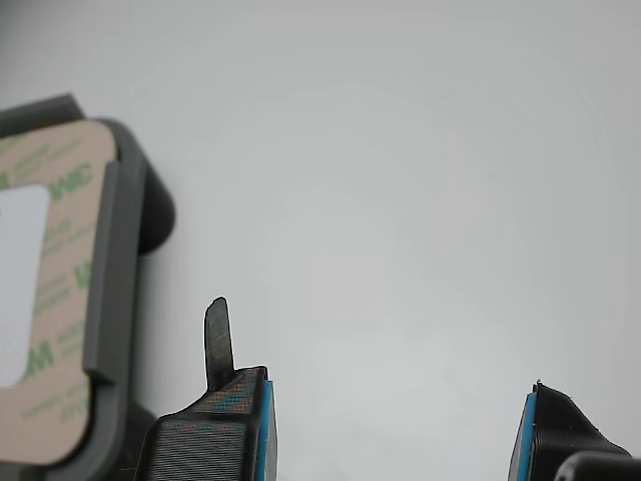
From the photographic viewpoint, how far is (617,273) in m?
0.280

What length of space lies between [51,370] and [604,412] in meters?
0.224

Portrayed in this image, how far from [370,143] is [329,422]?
138 millimetres

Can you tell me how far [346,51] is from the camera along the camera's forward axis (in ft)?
1.204

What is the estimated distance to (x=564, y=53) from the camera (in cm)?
34.0

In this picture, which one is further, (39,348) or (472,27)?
(472,27)

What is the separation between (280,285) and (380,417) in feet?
0.249

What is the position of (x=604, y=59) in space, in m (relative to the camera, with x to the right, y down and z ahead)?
(0.148, -0.107, 0.334)

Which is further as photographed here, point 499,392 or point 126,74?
point 126,74

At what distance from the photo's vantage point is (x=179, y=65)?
38.3 cm

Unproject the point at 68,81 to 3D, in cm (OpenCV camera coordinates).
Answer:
(-16.7, -11.1, 39.6)

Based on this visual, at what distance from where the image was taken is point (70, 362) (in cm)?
25.1

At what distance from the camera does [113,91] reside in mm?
384

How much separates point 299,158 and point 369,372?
0.115 metres

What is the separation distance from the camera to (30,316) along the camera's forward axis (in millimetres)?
264

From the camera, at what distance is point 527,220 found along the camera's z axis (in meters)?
0.299

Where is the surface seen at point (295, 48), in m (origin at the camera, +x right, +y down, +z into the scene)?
(-0.020, -0.117, 0.374)

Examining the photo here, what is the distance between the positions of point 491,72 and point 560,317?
140 millimetres

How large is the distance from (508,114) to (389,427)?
0.540ft

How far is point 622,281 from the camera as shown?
27.8 centimetres
